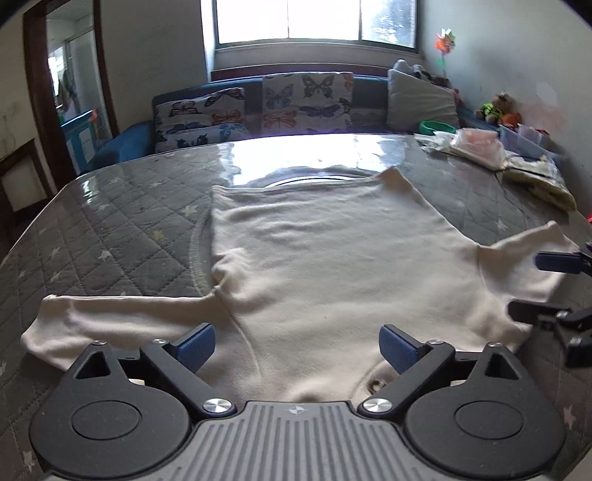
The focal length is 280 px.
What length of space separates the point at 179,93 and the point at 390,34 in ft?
7.20

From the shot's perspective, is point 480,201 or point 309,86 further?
point 309,86

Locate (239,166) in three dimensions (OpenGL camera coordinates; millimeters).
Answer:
(-101, 163, -453)

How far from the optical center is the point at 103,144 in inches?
106.68

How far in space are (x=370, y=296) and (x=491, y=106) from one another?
2150mm

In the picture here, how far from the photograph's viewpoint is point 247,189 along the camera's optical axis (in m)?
0.37

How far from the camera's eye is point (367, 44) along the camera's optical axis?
205.6 cm

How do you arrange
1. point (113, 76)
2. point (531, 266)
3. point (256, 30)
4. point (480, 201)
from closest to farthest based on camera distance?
point (531, 266) < point (480, 201) < point (113, 76) < point (256, 30)

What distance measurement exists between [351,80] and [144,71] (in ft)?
4.88

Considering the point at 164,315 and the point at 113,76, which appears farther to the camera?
the point at 113,76

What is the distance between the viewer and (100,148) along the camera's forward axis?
2.69 m

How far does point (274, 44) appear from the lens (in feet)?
6.29

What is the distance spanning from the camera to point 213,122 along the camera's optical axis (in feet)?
5.05

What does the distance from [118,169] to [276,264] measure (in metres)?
0.51

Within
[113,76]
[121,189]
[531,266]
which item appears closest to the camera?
[531,266]

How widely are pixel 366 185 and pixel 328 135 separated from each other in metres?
0.26

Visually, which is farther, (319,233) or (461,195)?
(461,195)

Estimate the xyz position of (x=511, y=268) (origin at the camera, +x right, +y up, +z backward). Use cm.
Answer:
(24.1, -0.9, -24.4)

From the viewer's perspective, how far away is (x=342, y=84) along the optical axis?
5.152ft

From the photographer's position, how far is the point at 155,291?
24.5 cm

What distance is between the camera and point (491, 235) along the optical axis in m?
0.30

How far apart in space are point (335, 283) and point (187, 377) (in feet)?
0.61

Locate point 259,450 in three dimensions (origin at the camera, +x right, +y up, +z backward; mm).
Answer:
(-8, -40, -47)
